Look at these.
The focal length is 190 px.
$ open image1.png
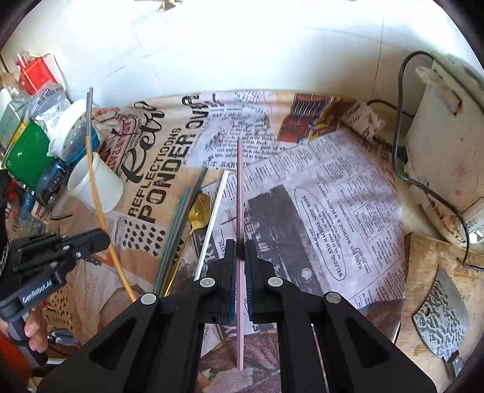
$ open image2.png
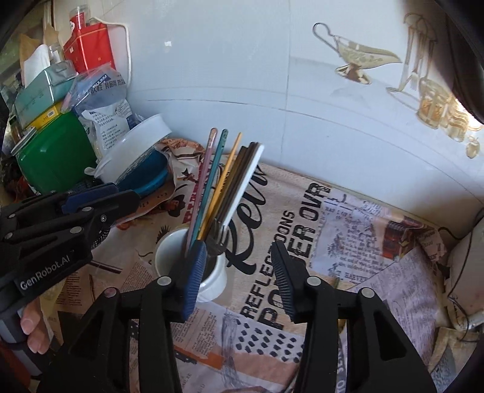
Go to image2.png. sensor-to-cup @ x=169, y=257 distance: 23.0 centimetres
